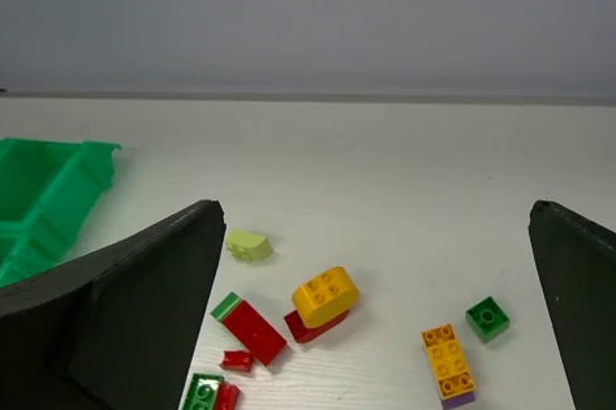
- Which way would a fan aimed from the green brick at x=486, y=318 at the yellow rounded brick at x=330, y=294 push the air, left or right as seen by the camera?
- left
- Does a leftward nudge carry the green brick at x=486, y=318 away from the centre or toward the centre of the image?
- toward the centre
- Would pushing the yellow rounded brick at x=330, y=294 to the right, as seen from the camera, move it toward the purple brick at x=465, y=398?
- yes
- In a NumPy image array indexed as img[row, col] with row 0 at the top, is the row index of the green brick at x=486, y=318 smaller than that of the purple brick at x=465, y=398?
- yes
